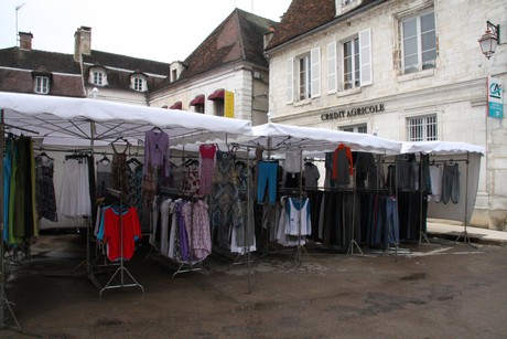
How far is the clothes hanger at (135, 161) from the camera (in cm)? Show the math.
Opposite edges: (127, 161), (142, 162)
True span ≈ 30.6 cm
Span in the image = √((142 − 127)² + (162 − 161)²) = 15 px
Focal length ≈ 400 px
Distance = focal length × true span / span in the image = 400 × 30.6 / 15 = 816.0 cm
